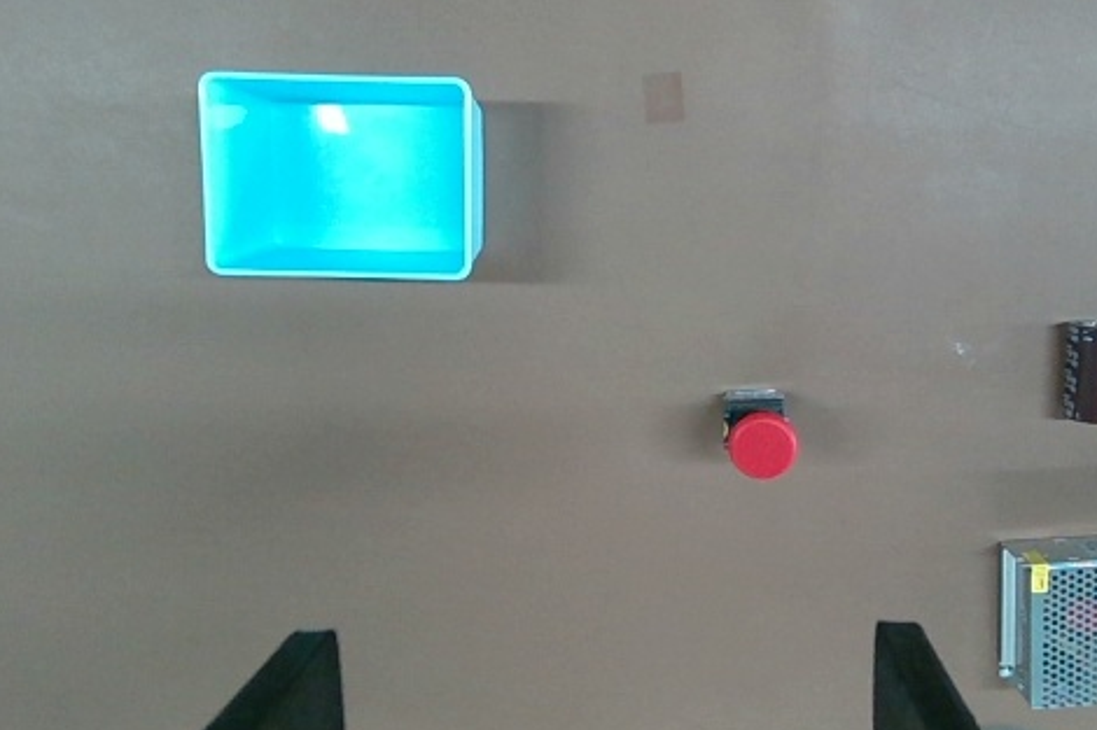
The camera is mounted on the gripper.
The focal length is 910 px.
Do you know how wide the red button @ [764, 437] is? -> 3.8 cm
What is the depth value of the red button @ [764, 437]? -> 51.2 cm
